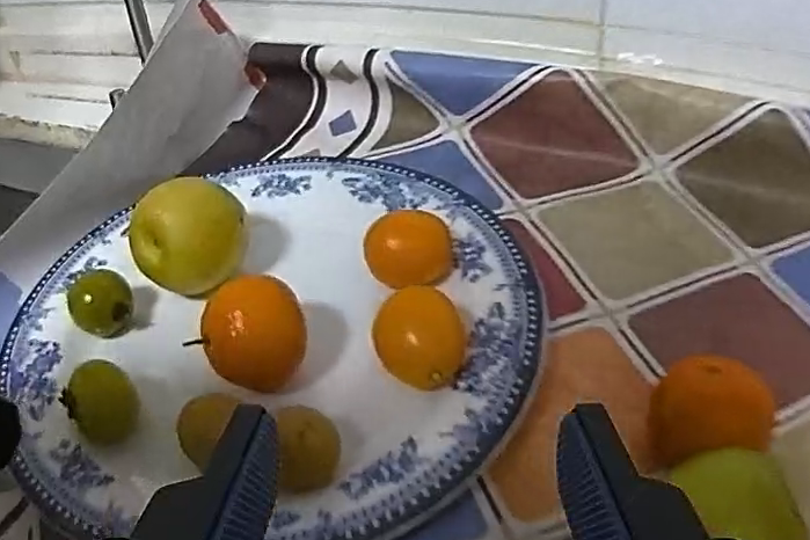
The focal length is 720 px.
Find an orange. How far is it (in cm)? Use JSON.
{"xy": [417, 333], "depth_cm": 23.8}
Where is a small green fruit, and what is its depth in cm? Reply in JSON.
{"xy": [95, 297], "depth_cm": 26.8}
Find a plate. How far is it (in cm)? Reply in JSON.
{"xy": [417, 447], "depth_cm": 22.0}
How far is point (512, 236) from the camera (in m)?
0.29
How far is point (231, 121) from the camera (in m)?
0.40
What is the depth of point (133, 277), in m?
0.30
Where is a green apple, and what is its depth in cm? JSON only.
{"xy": [185, 233], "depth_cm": 27.0}
